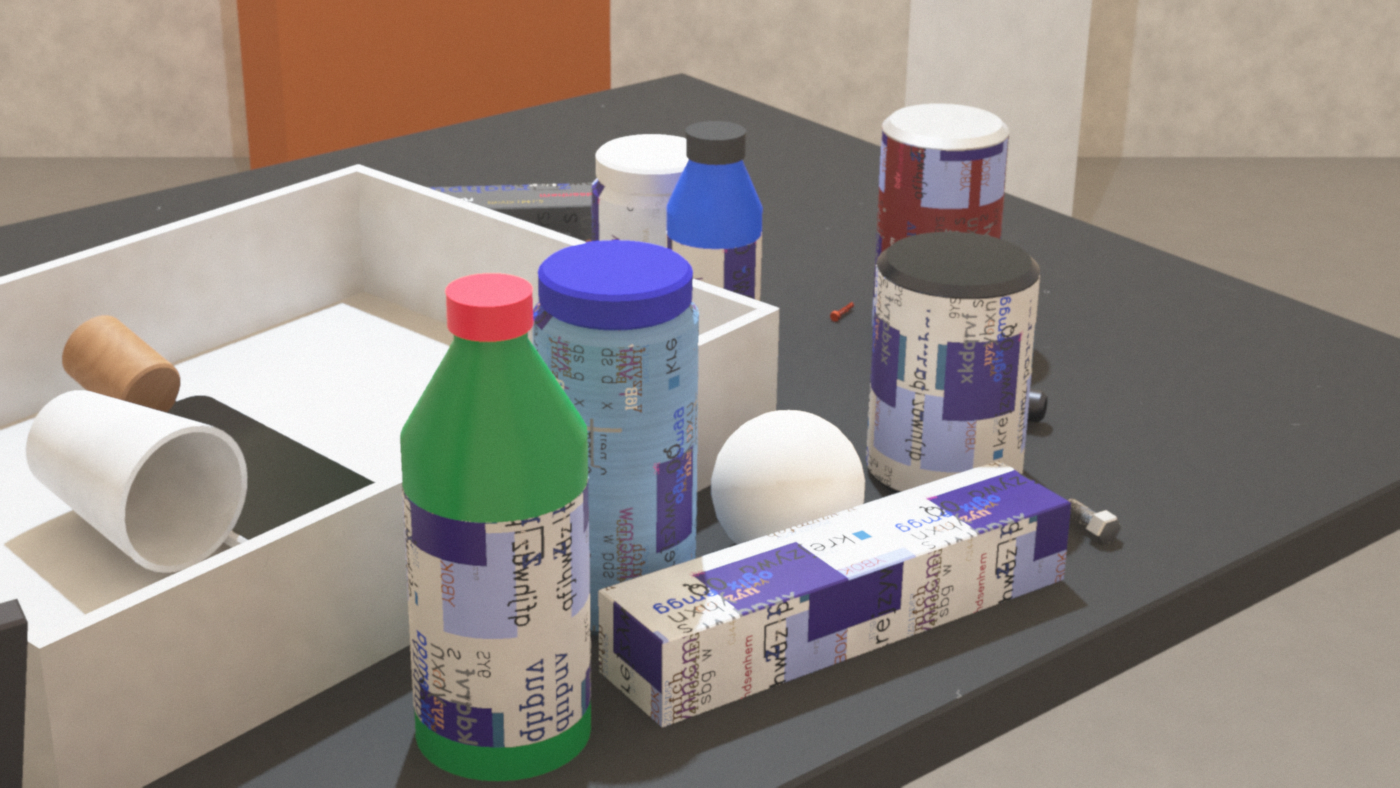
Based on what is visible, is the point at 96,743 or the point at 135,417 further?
the point at 135,417

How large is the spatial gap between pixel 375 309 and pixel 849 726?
1.513ft

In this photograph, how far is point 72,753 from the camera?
739mm

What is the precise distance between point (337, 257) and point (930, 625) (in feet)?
1.476

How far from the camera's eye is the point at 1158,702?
8.283ft

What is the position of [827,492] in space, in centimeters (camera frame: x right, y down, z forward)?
(5.4, 4.2, 88.6)

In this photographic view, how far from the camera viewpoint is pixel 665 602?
81.6 cm

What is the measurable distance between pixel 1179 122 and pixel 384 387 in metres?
3.487

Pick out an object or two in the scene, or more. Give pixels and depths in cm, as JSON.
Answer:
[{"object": "cylinder", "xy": [120, 365], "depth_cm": 99.3}, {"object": "bolt", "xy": [1096, 522], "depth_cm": 93.8}]

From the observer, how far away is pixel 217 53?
4.184 m

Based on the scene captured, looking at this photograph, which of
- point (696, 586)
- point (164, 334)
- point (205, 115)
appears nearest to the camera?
point (696, 586)

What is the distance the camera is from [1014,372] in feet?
3.118

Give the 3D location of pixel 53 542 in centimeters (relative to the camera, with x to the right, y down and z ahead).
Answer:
(-28.5, 6.5, 92.5)

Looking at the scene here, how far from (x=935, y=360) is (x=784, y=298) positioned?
0.264 metres

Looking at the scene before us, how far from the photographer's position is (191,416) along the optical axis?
1.022 metres

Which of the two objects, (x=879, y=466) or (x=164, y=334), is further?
(x=164, y=334)

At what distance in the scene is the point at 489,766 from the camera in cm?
77.3

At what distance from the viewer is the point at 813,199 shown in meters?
1.342
